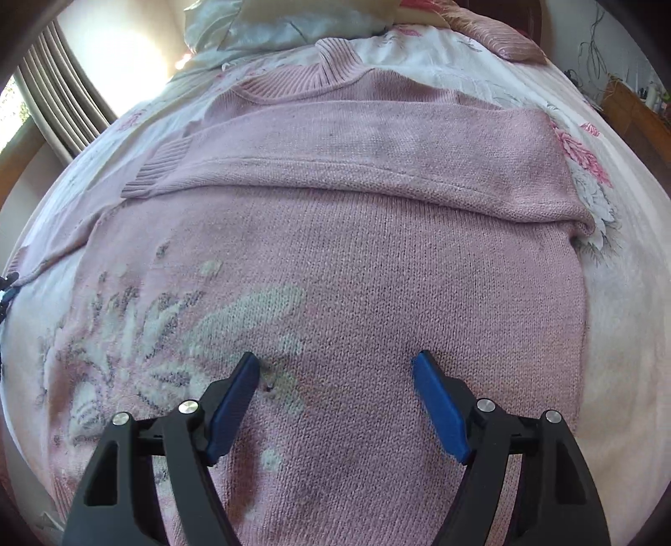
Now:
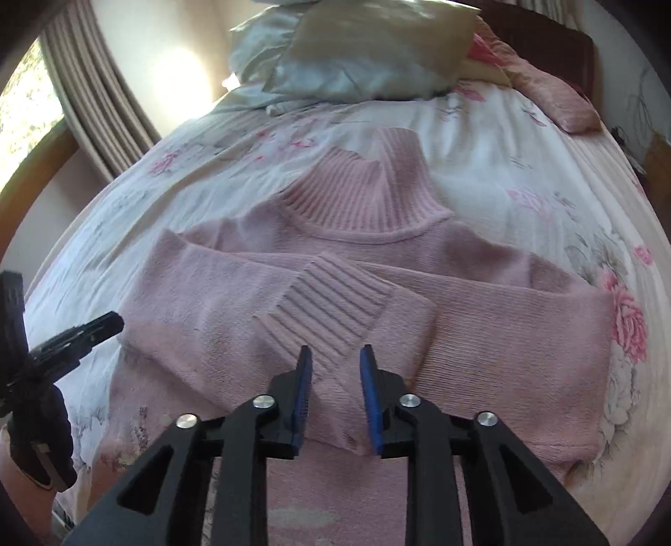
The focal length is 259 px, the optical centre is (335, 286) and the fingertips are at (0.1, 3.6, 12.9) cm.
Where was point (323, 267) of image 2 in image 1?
[272, 109]
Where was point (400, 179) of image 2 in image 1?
[335, 61]
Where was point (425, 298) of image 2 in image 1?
[361, 110]
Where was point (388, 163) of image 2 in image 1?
[325, 53]
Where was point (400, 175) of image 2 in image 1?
[336, 58]
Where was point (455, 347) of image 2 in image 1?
[397, 133]
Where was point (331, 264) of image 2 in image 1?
[279, 107]
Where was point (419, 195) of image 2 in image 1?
[351, 66]
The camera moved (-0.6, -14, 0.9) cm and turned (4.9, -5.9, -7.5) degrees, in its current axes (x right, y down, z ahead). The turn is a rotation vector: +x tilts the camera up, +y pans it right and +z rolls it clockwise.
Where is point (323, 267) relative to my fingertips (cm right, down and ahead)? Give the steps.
Same point in image 1: (272, 109)
Lens distortion: too large to triangulate
Estimated depth ≈ 19.9 cm
Right of the camera = (x - centre x) × depth / focal length = (323 - 335) × 19.9 / 259 = -0.9 cm
Down from the camera = (y - centre y) × depth / focal length = (267 - 286) × 19.9 / 259 = -1.5 cm
Offset = (right, down, depth) - fingertips = (-0.9, -1.5, 19.9) - (0.1, 3.6, 12.9) = (-1.0, -5.1, 7.0) cm
Would closing now pinch that exact spot? no
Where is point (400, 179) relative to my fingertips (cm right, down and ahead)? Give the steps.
Same point in image 1: (335, 61)
Lens distortion: too large to triangulate
Estimated depth ≈ 22.9 cm
Right of the camera ≈ 6.2 cm
Down from the camera ≈ -10.2 cm
Offset = (right, down, depth) - fingertips = (6.2, -10.2, 22.9) - (0.1, 3.6, 12.9) = (6.1, -13.8, 10.0) cm
Would closing now pinch that exact spot? no
